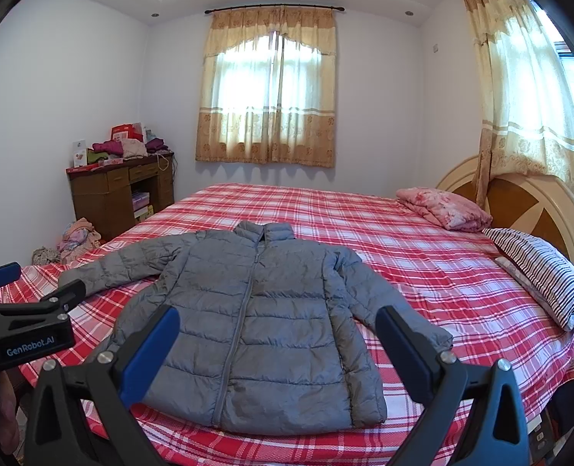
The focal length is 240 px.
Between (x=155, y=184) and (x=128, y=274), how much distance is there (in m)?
2.058

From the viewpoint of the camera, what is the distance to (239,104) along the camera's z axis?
213.0 centimetres

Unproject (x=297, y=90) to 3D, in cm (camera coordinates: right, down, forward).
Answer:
(11.7, -142.9, 205.6)

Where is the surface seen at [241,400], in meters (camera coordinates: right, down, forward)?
(-0.050, 0.192, 0.217)

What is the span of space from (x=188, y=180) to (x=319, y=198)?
1.750 meters

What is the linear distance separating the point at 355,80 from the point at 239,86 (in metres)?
1.177

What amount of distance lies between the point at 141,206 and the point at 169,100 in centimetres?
125.4

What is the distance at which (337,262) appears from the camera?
0.514 metres

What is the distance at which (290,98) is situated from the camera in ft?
6.853

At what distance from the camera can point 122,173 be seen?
1.580 meters

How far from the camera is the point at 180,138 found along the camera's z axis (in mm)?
2283

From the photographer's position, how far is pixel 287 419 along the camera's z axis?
0.201 metres

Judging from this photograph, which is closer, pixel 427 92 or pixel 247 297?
pixel 247 297

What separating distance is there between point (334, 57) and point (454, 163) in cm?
153.7

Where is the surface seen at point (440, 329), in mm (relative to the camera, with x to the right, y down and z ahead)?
(277, 169, 333)

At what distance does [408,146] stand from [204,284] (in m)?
2.397

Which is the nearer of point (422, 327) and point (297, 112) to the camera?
point (422, 327)

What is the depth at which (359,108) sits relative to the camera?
2.048m

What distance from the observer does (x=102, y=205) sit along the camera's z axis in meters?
1.431

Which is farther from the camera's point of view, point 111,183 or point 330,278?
point 111,183

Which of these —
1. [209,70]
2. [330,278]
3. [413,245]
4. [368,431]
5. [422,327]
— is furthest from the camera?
[209,70]

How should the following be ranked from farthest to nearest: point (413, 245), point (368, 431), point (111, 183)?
point (111, 183) → point (413, 245) → point (368, 431)

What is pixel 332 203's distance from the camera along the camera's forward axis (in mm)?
1243
